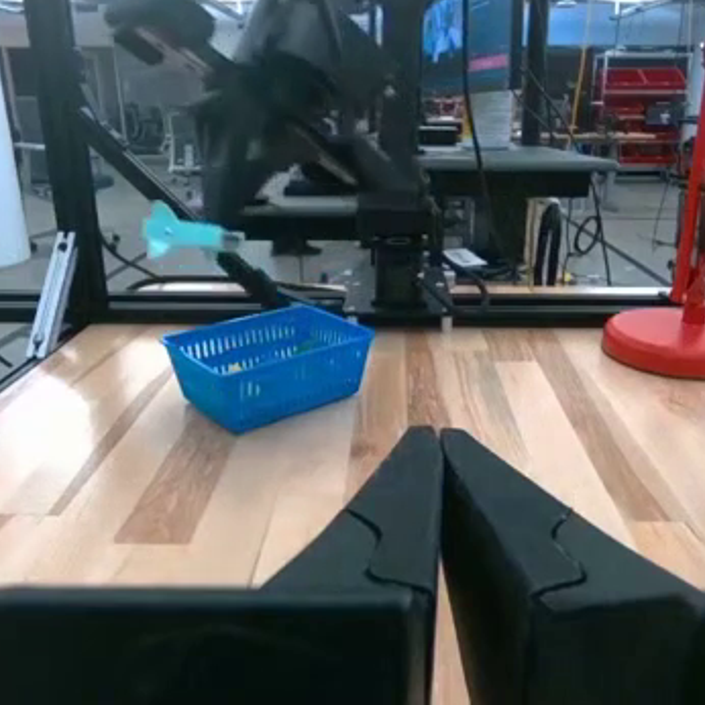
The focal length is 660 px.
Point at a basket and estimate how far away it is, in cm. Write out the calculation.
Position in the image: (267, 365)
Edge pixels: (183, 388), (369, 344)
Size in pixels = √((369 − 183)² + (388 − 344)²) = 191 px
Actual size ≈ 15.5 cm
Depth = focal length × actual size / size in pixels = 660 × 15.5 / 191 = 53.6 cm
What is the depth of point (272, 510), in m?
0.420
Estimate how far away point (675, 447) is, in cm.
49.7
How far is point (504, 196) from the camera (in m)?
1.203
